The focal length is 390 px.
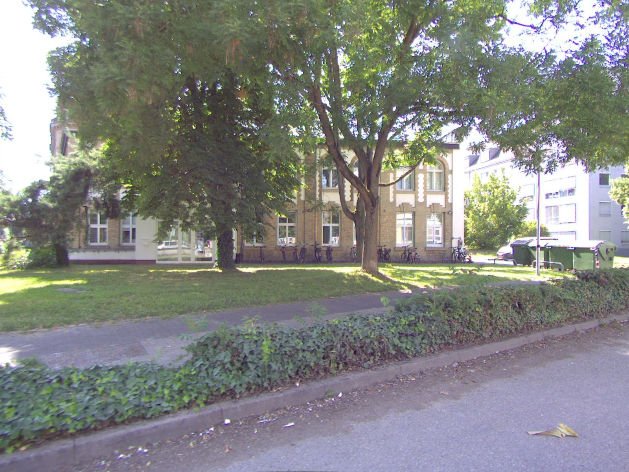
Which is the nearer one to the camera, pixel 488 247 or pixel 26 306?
pixel 26 306

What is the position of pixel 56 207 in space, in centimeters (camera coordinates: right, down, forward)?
(-1110, -120, 1629)

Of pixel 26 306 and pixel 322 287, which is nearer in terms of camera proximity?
pixel 26 306

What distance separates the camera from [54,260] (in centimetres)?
1836

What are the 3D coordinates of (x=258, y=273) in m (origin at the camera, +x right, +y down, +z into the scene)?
(-1.88, 1.21, 12.95)

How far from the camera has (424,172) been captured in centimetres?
2692

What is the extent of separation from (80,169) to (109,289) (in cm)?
978

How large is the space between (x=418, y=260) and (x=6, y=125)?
31016 millimetres

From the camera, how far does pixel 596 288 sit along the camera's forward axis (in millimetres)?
7132

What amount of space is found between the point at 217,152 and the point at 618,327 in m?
11.1

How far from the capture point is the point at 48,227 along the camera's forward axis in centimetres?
1676

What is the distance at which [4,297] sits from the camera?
312 inches

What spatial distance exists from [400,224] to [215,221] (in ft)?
55.5

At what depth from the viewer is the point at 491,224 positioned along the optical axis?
40.5 metres

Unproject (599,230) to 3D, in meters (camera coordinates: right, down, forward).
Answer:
(31.89, -0.56, 44.31)

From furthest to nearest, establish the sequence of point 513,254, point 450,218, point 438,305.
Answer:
point 450,218 > point 513,254 > point 438,305

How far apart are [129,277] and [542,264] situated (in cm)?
1751

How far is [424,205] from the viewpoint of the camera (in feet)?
86.0

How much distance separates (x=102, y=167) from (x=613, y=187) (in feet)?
118

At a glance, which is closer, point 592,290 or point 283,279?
point 592,290

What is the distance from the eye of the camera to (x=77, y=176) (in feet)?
53.6

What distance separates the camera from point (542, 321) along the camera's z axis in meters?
6.18

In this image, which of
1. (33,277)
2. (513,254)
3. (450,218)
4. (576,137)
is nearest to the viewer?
(576,137)
